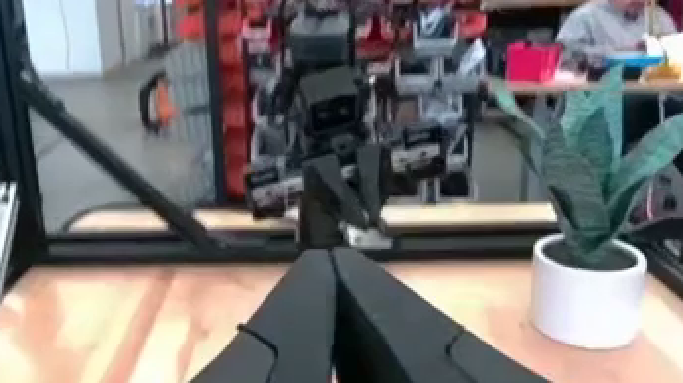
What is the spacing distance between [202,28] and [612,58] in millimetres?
1534

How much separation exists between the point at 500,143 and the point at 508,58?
1.470 m

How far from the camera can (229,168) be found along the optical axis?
2.649 metres

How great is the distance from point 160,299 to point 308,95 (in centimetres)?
29.1

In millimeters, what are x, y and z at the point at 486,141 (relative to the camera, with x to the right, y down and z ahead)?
(802, -287, 3732)

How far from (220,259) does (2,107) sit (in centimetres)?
30.4

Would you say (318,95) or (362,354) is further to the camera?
(318,95)

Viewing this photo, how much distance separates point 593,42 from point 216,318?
2.549 m

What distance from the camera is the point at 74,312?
651 mm

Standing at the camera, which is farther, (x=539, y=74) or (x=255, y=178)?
(x=539, y=74)

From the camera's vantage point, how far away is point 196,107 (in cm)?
269.4

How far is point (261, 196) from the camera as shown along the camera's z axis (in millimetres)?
563

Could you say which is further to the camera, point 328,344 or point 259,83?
point 259,83

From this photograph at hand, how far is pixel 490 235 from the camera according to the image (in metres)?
0.808

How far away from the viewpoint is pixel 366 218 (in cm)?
52.4

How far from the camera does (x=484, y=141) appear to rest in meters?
3.732

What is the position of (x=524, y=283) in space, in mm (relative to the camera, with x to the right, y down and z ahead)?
(194, 98, 726)

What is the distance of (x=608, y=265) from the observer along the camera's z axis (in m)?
0.622

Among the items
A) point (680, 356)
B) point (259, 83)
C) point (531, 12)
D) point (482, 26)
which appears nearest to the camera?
point (680, 356)

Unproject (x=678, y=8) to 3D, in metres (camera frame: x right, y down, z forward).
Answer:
(1.876, -1.032, 3.802)

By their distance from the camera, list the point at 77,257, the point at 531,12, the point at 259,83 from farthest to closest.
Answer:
the point at 531,12
the point at 259,83
the point at 77,257

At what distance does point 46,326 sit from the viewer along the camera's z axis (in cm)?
62.5

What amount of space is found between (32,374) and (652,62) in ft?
7.628
